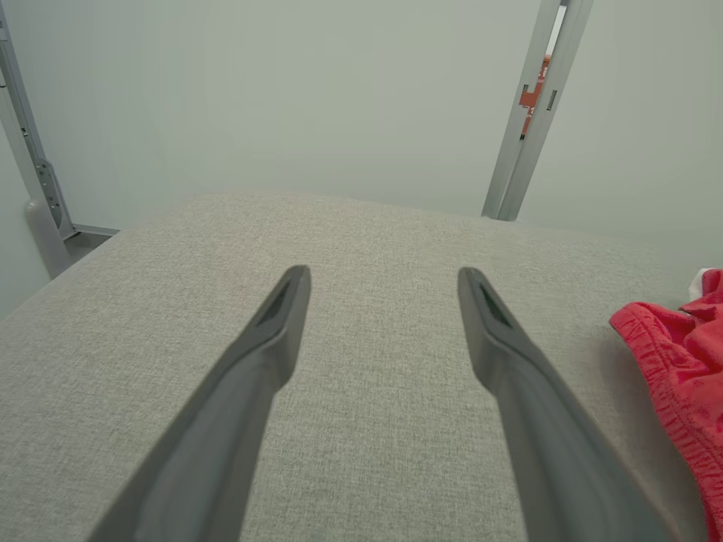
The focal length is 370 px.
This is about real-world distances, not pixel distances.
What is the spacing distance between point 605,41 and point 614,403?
63.0cm

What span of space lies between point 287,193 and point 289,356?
0.415m

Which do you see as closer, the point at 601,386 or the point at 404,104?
the point at 601,386

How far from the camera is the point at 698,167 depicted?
65.6 cm

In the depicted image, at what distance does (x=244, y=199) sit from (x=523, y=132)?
20.82 inches

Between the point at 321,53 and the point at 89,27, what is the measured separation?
1.417 ft

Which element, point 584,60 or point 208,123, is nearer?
point 584,60

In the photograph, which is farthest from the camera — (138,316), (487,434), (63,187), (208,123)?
(63,187)

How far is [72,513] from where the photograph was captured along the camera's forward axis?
16.6cm

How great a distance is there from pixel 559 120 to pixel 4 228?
969 millimetres

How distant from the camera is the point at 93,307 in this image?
27.6 centimetres

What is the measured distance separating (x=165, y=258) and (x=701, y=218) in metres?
0.961

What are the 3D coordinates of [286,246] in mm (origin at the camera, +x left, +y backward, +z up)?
(71, -350, 24)

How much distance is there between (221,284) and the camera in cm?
30.0

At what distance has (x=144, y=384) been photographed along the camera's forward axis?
0.222m

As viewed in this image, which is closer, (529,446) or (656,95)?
(529,446)

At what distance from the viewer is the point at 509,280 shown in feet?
1.078

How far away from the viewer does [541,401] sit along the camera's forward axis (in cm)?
6.5

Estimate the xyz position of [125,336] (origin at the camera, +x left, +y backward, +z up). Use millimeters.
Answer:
(161, -253, -44)

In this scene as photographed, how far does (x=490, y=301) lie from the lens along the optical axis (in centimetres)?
9.1

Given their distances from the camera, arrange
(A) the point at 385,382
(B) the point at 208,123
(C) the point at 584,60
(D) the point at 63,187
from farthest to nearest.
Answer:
(D) the point at 63,187, (B) the point at 208,123, (C) the point at 584,60, (A) the point at 385,382

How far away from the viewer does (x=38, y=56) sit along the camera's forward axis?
678 millimetres

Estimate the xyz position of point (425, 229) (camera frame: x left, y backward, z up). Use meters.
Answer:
(-0.073, -0.407, 0.046)
